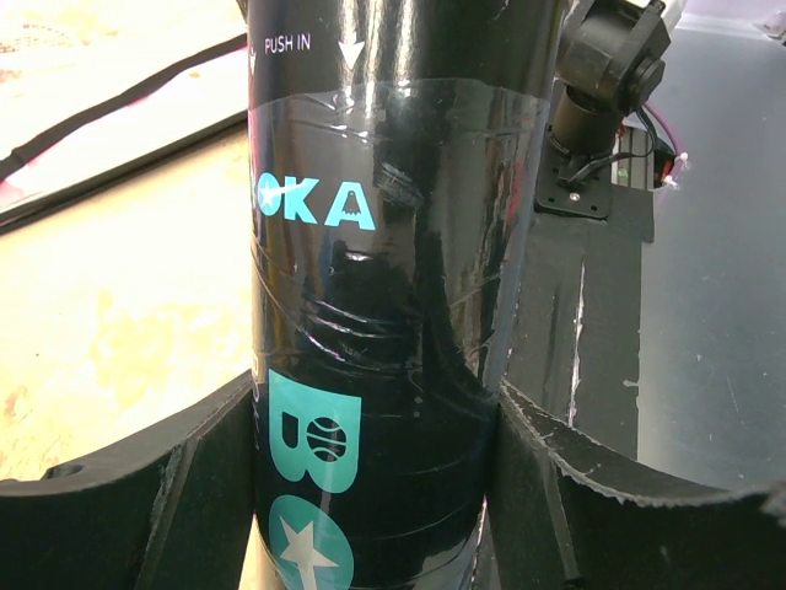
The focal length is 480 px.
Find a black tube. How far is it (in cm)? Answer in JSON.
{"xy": [397, 117], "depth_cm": 7.7}
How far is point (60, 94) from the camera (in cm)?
49.2
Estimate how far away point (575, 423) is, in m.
0.355
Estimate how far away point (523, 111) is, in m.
0.085
